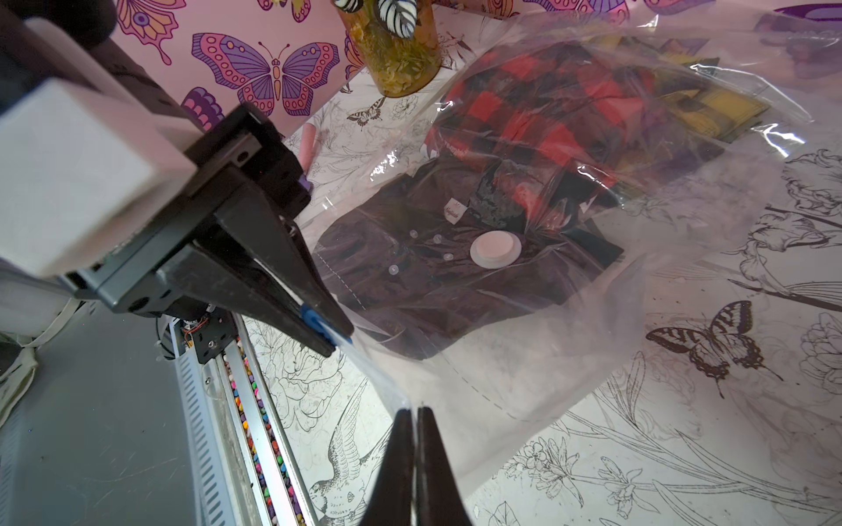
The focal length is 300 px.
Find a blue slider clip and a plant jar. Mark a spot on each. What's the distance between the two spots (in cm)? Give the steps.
Blue slider clip: at (314, 318), depth ≈ 14.1 cm
Plant jar: at (394, 55), depth ≈ 52.6 cm
Offset in the image plane ≈ 36.6 cm
Depth offset = 52.6 - 14.1 = 38.5 cm
Straight-line distance = sqrt(offset in the image plane^2 + depth offset^2) = sqrt(36.6^2 + 38.5^2) = 53.1 cm
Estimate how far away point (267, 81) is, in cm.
66.2
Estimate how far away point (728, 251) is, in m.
0.29
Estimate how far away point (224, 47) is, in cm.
59.1
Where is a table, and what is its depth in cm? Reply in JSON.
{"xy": [683, 432], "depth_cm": 25.2}
